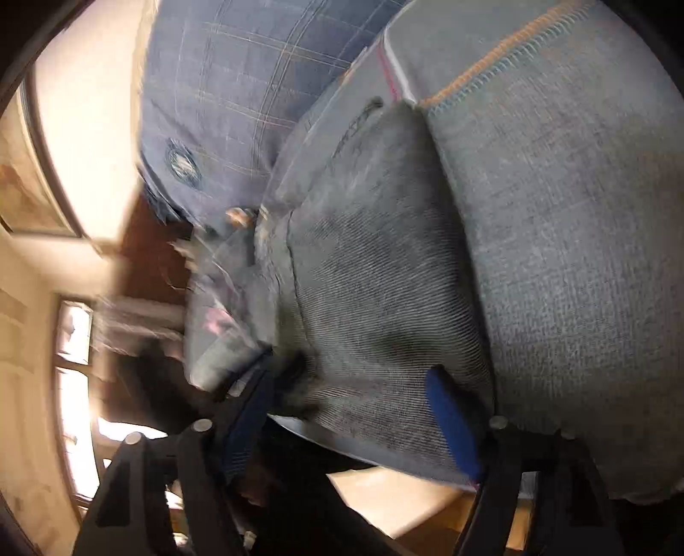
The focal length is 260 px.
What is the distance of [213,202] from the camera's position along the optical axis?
0.665 meters

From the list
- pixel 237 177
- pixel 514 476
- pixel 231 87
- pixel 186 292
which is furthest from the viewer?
pixel 186 292

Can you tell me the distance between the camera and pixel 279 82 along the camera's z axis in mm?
334

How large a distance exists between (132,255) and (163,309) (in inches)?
9.13

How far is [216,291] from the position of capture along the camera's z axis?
1.875 ft

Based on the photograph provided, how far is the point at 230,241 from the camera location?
0.616 meters

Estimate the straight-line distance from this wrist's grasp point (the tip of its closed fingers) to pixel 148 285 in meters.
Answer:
0.862

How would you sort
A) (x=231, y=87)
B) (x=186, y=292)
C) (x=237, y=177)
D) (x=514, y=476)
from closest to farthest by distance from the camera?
(x=514, y=476) → (x=231, y=87) → (x=237, y=177) → (x=186, y=292)

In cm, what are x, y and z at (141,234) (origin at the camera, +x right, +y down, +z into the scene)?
(-71.5, -22.3, 70.0)

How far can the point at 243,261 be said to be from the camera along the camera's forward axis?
1.994 feet

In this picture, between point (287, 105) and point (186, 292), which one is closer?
point (287, 105)

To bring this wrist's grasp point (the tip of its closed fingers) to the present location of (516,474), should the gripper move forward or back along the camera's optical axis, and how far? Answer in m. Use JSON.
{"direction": "back", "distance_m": 0.086}

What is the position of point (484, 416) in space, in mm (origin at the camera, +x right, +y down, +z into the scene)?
(43, 37, 67)

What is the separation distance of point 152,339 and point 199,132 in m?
0.623

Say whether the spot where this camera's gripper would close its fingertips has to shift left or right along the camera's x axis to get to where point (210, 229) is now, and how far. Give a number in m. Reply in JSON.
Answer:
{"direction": "left", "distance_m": 0.374}

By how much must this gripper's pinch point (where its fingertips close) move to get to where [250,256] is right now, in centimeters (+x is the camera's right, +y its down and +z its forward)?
(-23.5, -13.8, 48.5)

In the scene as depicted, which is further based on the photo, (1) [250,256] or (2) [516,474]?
(1) [250,256]

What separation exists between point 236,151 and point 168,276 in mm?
493

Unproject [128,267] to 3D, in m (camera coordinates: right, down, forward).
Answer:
(-0.734, -0.100, 0.662)

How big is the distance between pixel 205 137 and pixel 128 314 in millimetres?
594

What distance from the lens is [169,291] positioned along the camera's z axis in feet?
2.375

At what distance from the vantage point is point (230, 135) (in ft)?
1.477

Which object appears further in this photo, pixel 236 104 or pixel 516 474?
pixel 236 104

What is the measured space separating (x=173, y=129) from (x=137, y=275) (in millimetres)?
497

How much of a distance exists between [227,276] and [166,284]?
1.108ft

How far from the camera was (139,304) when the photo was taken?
66.0 cm

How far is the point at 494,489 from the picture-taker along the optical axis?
41 millimetres
